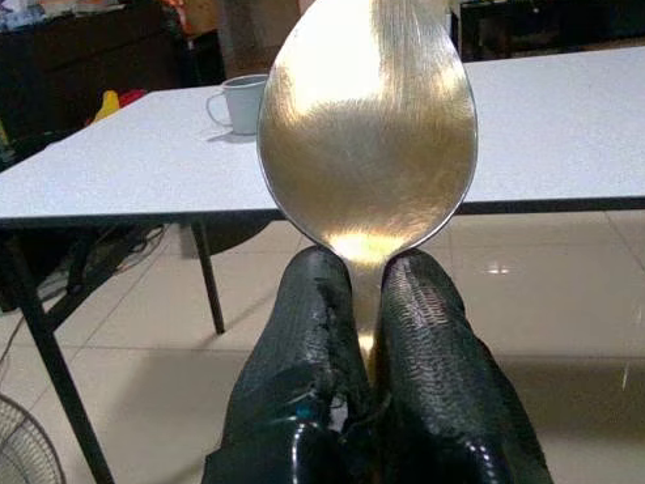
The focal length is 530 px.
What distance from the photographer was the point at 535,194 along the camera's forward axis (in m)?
0.469

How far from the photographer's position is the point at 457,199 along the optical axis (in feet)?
0.355

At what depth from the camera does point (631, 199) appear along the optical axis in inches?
17.41

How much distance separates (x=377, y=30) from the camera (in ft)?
0.374

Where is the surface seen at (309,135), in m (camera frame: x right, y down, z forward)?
(-0.003, -0.023, 0.112)

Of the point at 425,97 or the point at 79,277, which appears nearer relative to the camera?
the point at 425,97

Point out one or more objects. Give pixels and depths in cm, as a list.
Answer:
- metal spoon (366,123): 11.0 cm

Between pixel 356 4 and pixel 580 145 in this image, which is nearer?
pixel 356 4

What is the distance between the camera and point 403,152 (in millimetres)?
107

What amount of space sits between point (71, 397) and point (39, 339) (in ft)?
0.393

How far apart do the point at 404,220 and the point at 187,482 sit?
1.039 m

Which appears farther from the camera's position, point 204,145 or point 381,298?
point 204,145

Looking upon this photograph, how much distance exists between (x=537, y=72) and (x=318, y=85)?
866mm

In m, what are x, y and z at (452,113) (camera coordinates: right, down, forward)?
(0.026, -0.026, 0.108)

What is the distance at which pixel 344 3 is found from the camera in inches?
4.66

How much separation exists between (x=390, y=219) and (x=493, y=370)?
44mm

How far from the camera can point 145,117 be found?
3.156 feet

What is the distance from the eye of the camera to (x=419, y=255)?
104 mm
